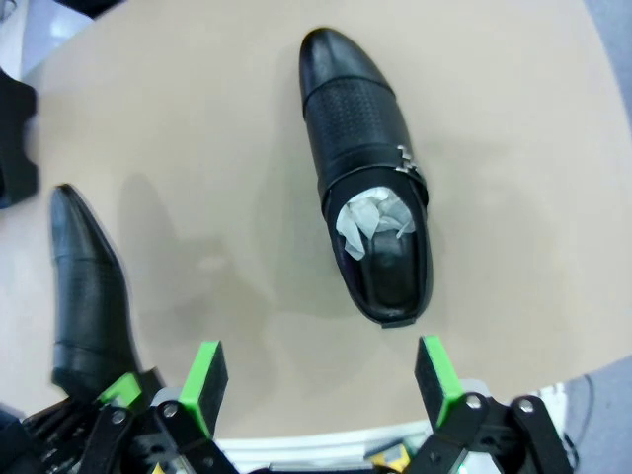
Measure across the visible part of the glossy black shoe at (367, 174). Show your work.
Actual size ≈ 7.4 cm
Edge pixels: (318, 187), (414, 163)
Size in the image = √((414 - 318)² + (187 - 163)²) = 99 px
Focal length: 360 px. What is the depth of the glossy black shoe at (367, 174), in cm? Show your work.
Depth = focal length · actual size / size in the image = 360 · 7.4 / 99 = 26.9 cm
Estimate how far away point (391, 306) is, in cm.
25.6
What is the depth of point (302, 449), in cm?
54.9
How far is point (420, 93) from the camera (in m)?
0.315
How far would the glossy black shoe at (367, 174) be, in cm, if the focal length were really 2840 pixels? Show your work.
Depth = focal length · actual size / size in the image = 2840 · 7.4 / 99 = 212.3 cm
